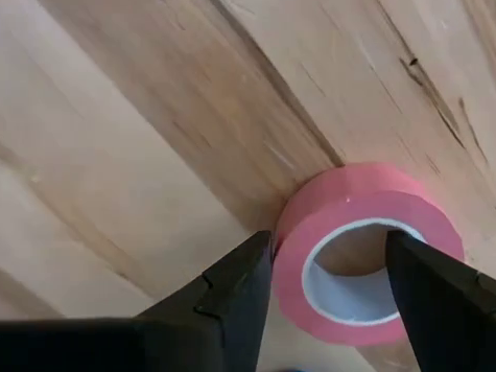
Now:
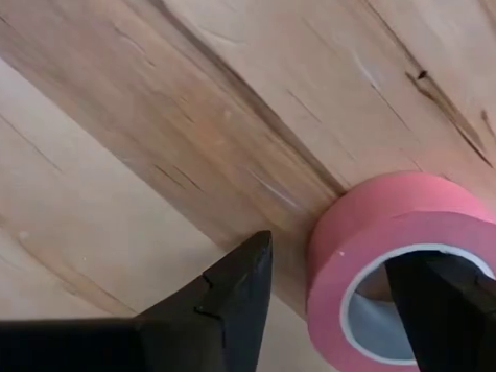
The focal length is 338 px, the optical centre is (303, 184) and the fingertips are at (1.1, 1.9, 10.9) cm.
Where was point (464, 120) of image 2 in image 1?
[444, 105]
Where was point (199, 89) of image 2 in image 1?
[221, 53]
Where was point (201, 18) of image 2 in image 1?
out of view
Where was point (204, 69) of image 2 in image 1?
[227, 36]
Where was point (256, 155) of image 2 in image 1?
[265, 119]
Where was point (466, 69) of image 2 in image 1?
[449, 61]
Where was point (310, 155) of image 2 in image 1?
[313, 124]
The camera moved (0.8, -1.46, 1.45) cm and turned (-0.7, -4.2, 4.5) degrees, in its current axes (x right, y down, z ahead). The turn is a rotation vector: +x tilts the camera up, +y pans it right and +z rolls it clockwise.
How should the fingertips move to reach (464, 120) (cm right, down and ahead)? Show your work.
Same point in image 1: (444, 105)
Lens distortion: small
Corrected for the turn = (444, 105) rotated by (0.7, 4.2, -4.5) degrees = (467, 86)
Disparity in y = 86 - 120 = -34 px
Pixels from centre = 86 - 184 = -98 px
Depth = (focal length · move down - pixels from centre · move ahead) / disparity = (338 · (-1.46) - (-98) · 1.45) / (-34) = (-493.48 - (-142.1)) / (-34) = -351.38 / (-34) = 10.3 cm
Right of the camera = (x - centre x) · depth / focal length = (464 - 303) · 10.3 / 338 = 4.9 cm
Down from the camera = (y - centre y) · depth / focal length = (120 - 184) · 10.3 / 338 = -2.0 cm
From the fingertips = (right, down, depth) - fingertips = (4.9, -2.0, 10.3) - (1.1, 1.9, 10.9) = (3.8, -3.9, -0.6) cm
If I closed now, would that point be between the fingertips? no
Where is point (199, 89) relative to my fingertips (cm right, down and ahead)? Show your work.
Same point in image 1: (221, 53)
Lens distortion: small
Corrected for the turn = (221, 53) rotated by (0.7, 4.2, -4.5) degrees = (236, 56)
Disparity in x = 236 - 199 = 37 px
Pixels from centre = 236 - 303 = -67 px
Depth = (focal length · move right - pixels from centre · move ahead) / disparity = (338 · 0.8 - (-67) · 1.45) / 37 = (270.4 - (-97.15)) / 37 = 367.55 / 37 = 9.9 cm
Right of the camera = (x - centre x) · depth / focal length = (199 - 303) · 9.9 / 338 = -3.0 cm
Down from the camera = (y - centre y) · depth / focal length = (89 - 184) · 9.9 / 338 = -2.8 cm
From the fingertips = (right, down, depth) - fingertips = (-3.0, -2.8, 9.9) - (1.1, 1.9, 10.9) = (-4.1, -4.7, -1.0) cm
If I closed now, would that point be between the fingertips? no
